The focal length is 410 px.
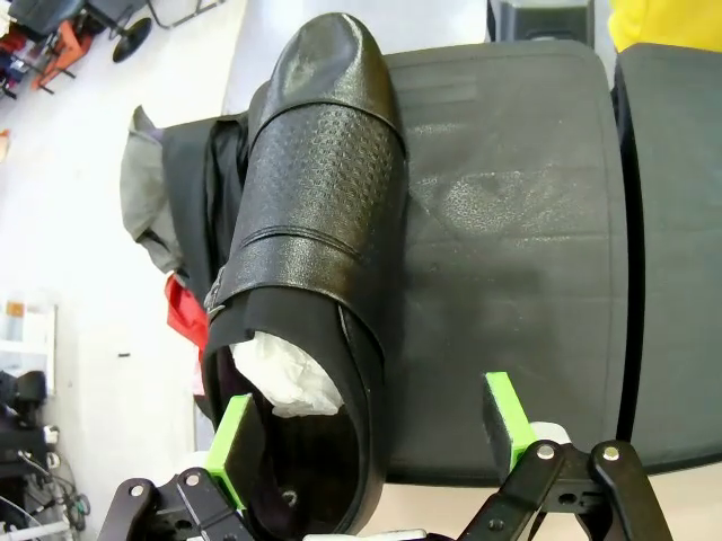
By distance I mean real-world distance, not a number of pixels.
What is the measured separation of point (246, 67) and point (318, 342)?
184.2 cm

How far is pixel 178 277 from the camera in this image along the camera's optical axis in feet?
2.552

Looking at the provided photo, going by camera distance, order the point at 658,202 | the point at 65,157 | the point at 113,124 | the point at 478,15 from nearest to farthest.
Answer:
the point at 658,202 → the point at 478,15 → the point at 113,124 → the point at 65,157

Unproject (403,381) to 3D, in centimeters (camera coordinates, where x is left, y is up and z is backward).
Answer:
(-2.4, -6.1, -23.2)

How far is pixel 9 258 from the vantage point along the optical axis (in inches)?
84.06

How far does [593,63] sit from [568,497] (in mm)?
209

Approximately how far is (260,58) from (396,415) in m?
1.798

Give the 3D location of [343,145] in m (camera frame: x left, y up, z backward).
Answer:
(0.008, 0.058, -0.174)

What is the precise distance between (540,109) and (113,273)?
1.951 m

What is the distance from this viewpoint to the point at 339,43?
19.1 cm

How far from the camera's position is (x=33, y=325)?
172.2cm

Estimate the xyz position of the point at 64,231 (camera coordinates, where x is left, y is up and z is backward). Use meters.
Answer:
(1.690, 0.257, -1.895)

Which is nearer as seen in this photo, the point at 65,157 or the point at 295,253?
the point at 295,253

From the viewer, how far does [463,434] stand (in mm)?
223

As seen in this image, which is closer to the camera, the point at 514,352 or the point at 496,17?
the point at 514,352

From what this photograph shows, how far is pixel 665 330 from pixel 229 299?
8.67 inches

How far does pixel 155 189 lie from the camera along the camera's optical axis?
2.042 ft

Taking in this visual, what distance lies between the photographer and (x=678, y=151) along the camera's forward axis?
6.60 inches

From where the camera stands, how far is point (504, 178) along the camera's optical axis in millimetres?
202

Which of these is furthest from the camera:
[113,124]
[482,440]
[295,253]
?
[113,124]

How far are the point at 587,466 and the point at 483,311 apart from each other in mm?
131

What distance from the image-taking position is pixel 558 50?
0.601 ft
